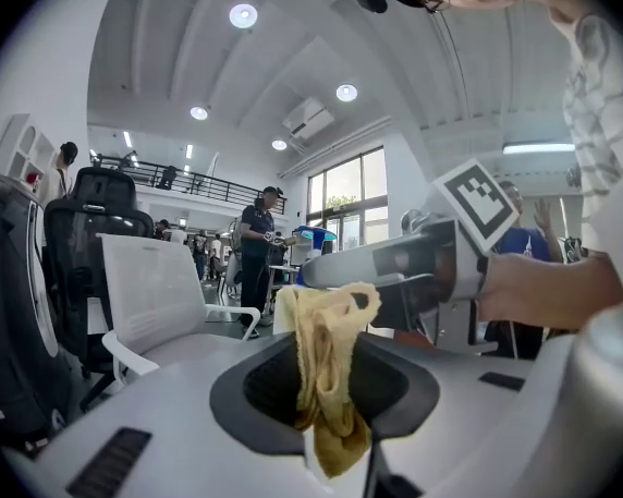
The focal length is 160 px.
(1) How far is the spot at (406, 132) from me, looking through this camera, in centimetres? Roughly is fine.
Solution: 154 cm
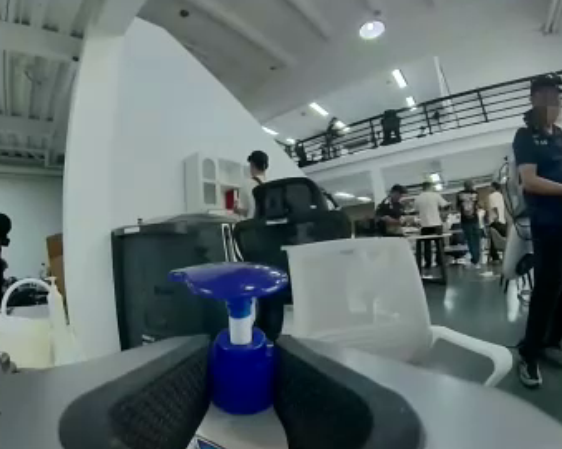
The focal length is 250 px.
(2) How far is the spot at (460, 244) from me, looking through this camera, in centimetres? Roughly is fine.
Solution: 516 cm
